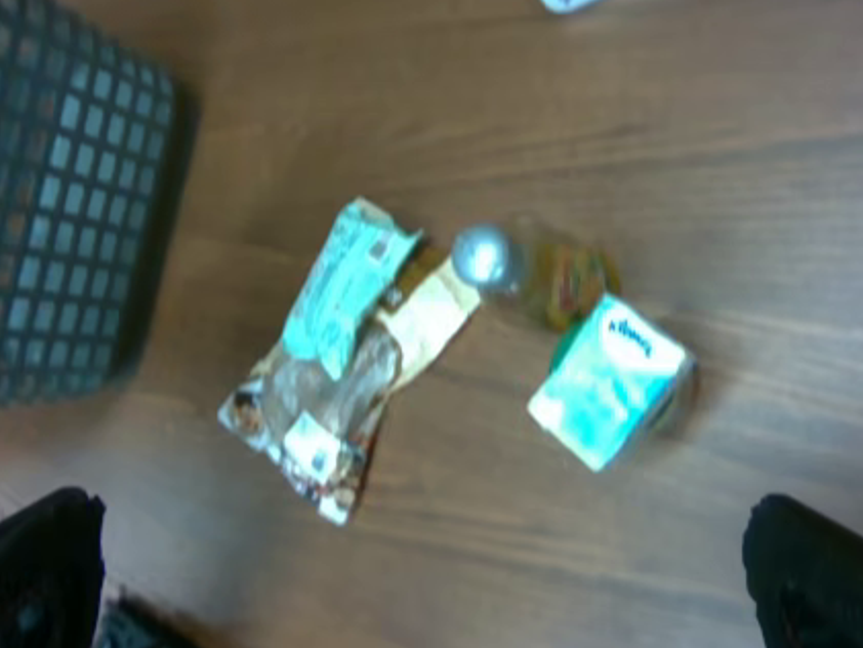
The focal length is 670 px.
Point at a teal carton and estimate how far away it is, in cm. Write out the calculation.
Position in the image: (607, 390)
Opposite edges: (561, 441), (657, 326)
Apparent size = sqrt((657 - 561)^2 + (441 - 326)^2) = 150 px
True size ≈ 7.5 cm
Distance from the camera = focal length * true size / apparent size = 670 * 7.5 / 150 = 33.5 cm
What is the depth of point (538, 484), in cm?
45.6
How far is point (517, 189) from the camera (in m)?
0.501
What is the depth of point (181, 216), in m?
0.707
